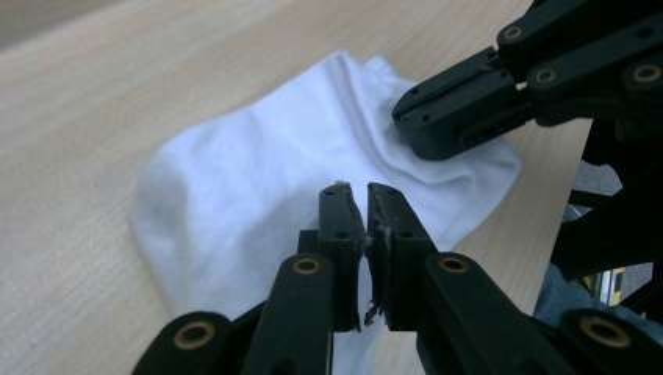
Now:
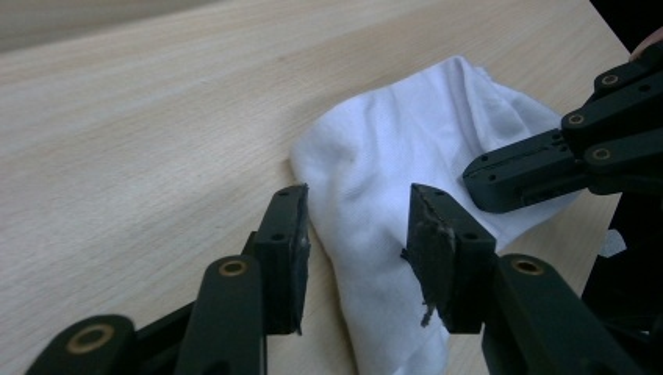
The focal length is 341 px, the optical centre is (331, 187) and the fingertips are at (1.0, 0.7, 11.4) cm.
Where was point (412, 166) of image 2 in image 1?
[286, 207]
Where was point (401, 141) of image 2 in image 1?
[266, 174]
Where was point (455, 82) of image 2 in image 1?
[342, 84]
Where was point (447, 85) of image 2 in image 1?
[335, 89]
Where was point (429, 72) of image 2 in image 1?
[306, 78]
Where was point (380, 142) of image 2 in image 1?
[233, 181]
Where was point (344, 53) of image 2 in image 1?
[209, 71]
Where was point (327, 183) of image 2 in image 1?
[175, 250]
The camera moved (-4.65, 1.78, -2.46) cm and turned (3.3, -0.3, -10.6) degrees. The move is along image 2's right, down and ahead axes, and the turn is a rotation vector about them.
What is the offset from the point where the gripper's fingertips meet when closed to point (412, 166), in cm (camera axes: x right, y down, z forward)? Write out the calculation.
Same point in image 1: (286, 207)
Lens distortion: small
Corrected for the turn = (286, 207) rotated by (-3.3, 0.3, 10.6) degrees = (283, 218)
Parallax in x = 283 − 412 = -129 px
Pixels from centre = 283 − 331 = -48 px
Depth = (focal length × move right − pixels from centre × move ahead) / parallax = (341 × (-4.65) − (-48) × (-2.46)) / (-129) = (-1585.65 − 118.08) / (-129) = -1703.73 / (-129) = 13.2 cm
Right of the camera = (x − centre x) × depth / focal length = (412 − 331) × 13.2 / 341 = 3.1 cm
Down from the camera = (y − centre y) × depth / focal length = (166 − 187) × 13.2 / 341 = -0.8 cm
From the fingertips = (right, down, depth) − fingertips = (3.1, -0.8, 13.2) − (1.0, 0.7, 11.4) = (2.1, -1.5, 1.8) cm
Between the fingers? no
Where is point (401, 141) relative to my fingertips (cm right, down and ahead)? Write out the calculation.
Same point in image 1: (266, 174)
Lens distortion: small
Corrected for the turn = (266, 174) rotated by (-3.3, 0.3, 10.6) degrees = (270, 182)
Parallax in x = 270 − 401 = -131 px
Pixels from centre = 270 − 331 = -61 px
Depth = (focal length × move right − pixels from centre × move ahead) / parallax = (341 × (-4.65) − (-61) × (-2.46)) / (-131) = (-1585.65 − 150.06) / (-131) = -1735.71 / (-131) = 13.2 cm
Right of the camera = (x − centre x) × depth / focal length = (401 − 331) × 13.2 / 341 = 2.7 cm
Down from the camera = (y − centre y) × depth / focal length = (141 − 187) × 13.2 / 341 = -1.8 cm
From the fingertips = (right, down, depth) − fingertips = (2.7, -1.8, 13.2) − (1.0, 0.7, 11.4) = (1.7, -2.5, 1.8) cm
Between the fingers? no
